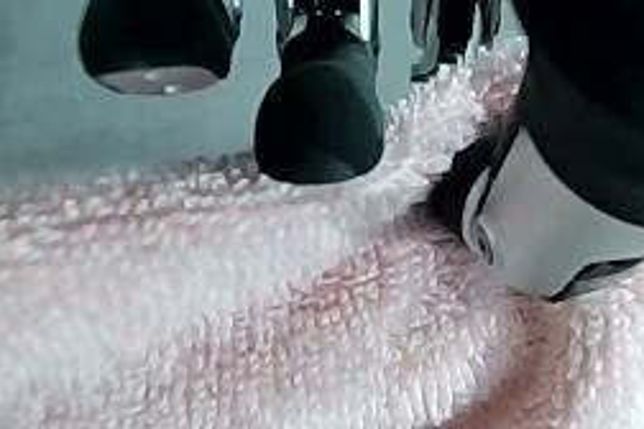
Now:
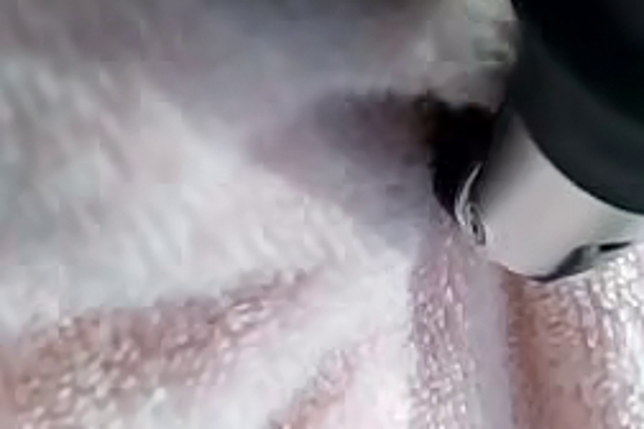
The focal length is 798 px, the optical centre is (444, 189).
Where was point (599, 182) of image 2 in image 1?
on the gripper
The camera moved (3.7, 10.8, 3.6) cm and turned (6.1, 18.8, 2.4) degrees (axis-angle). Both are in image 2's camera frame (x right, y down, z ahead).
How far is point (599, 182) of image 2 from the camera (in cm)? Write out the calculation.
Same point in image 1: it moves with the camera, so can't triangulate
Estimated depth ≈ 8.5 cm
